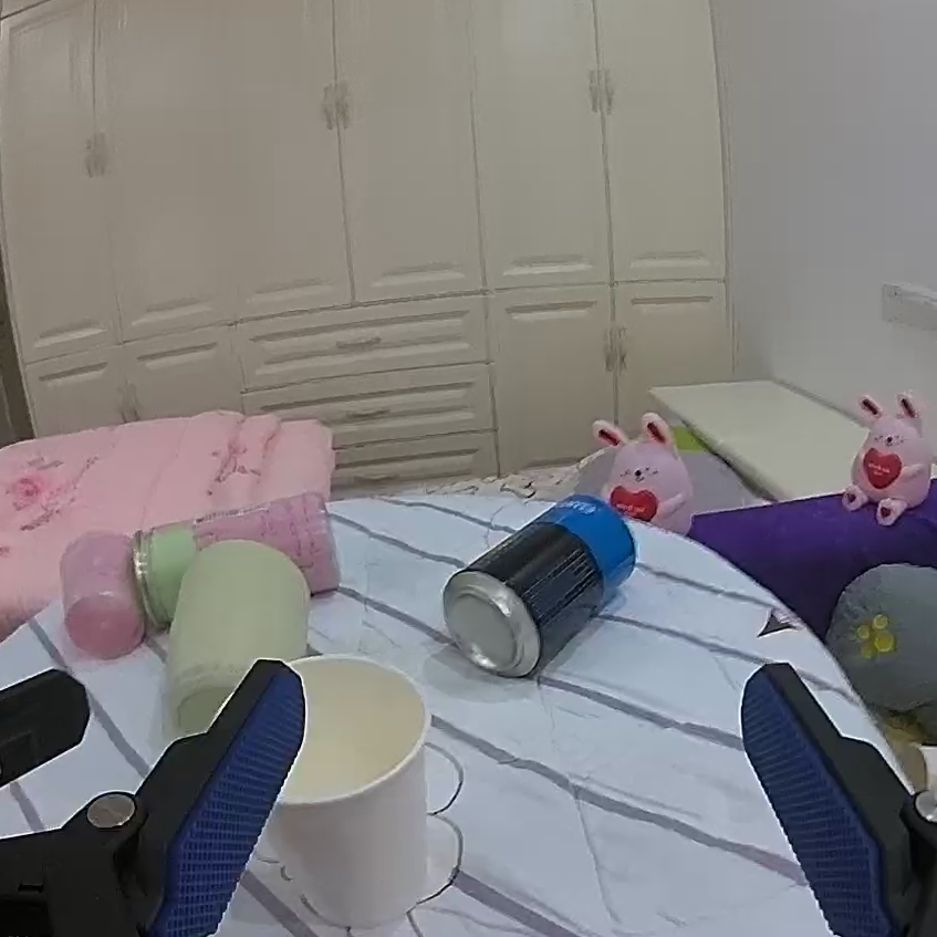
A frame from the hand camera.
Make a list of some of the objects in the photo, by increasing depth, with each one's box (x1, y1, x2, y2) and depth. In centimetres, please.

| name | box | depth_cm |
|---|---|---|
| white paper cup | [268, 656, 430, 927] | 18.1 |
| light green cup | [165, 541, 310, 735] | 32.1 |
| black and blue can | [444, 494, 635, 676] | 33.5 |
| pink bottle | [61, 532, 145, 659] | 36.6 |
| pink bottle | [131, 492, 340, 629] | 42.1 |
| pink bunny toy | [594, 413, 694, 534] | 74.3 |
| pink bunny toy | [843, 394, 933, 525] | 78.2 |

